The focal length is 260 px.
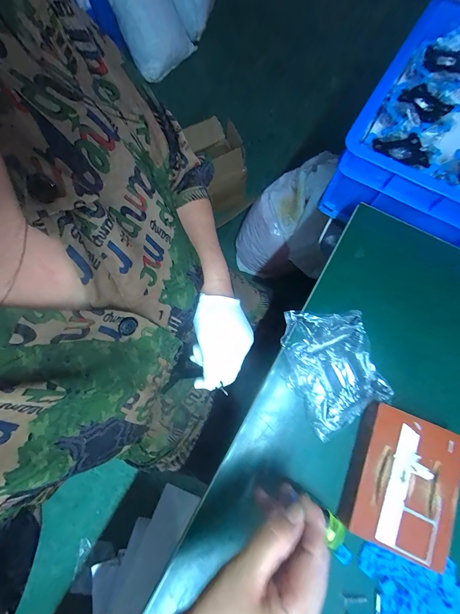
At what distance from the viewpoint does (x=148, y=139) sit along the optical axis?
0.787 ft

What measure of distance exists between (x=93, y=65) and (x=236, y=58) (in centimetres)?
154.2

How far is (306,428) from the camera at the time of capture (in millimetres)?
319

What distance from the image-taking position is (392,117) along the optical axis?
433 mm

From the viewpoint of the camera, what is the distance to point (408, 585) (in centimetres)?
27.5

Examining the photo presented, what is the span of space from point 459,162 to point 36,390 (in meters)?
0.592

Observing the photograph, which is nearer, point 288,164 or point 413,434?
point 413,434

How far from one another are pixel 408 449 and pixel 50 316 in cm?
37.1

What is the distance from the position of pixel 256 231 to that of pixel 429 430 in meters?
0.843

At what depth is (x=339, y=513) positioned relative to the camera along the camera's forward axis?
283mm

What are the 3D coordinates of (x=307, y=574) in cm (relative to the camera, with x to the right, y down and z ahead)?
(5.6, 19.4, 18.7)

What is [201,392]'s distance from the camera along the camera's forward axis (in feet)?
1.559

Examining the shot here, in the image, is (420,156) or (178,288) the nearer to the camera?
(178,288)

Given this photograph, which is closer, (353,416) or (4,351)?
(4,351)

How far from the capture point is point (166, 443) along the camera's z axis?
45.1 cm

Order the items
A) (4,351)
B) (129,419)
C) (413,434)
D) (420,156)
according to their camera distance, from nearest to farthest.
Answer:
(4,351) → (129,419) → (413,434) → (420,156)

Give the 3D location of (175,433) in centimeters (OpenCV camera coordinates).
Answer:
(-9.6, 22.1, 45.0)

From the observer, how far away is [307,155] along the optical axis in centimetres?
121.5

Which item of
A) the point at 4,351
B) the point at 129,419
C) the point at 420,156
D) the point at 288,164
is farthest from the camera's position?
the point at 288,164

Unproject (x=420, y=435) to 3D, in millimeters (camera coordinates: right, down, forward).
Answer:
(217, 146, 293)

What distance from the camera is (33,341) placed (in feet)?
0.522

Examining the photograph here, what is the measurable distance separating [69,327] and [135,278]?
67 mm
